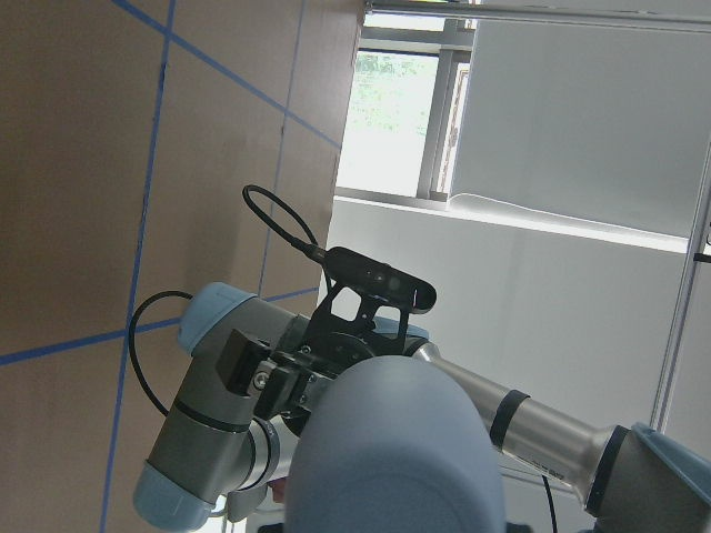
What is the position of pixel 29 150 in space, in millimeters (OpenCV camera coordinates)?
(-321, -116, 505)

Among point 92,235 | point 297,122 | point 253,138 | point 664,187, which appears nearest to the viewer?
point 92,235

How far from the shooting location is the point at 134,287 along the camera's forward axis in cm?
69.9

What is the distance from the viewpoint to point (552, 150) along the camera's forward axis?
2330 millimetres

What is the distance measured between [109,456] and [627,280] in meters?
2.199

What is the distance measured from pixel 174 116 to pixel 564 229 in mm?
2018

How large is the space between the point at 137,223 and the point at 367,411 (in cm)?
59.1

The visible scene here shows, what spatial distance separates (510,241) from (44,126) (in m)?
2.153

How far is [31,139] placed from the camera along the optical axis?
506 millimetres

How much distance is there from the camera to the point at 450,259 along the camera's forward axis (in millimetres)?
2488

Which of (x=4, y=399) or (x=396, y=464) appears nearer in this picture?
(x=396, y=464)

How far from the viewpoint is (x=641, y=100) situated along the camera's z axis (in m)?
2.219

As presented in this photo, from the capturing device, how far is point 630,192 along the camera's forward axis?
7.386ft

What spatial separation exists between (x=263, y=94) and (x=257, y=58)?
70 mm

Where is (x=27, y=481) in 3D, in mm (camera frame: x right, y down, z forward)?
(-371, 241, 580)

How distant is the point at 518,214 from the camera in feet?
7.837

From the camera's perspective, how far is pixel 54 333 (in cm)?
58.1

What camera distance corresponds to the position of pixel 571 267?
233.3cm

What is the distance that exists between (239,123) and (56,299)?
439 mm

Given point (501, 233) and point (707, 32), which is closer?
point (707, 32)

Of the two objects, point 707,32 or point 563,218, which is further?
point 563,218

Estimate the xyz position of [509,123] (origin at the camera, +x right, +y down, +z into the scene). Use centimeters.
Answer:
(70.9, -66.8, 237.6)

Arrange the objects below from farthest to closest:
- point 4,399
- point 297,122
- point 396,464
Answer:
point 297,122 > point 4,399 > point 396,464
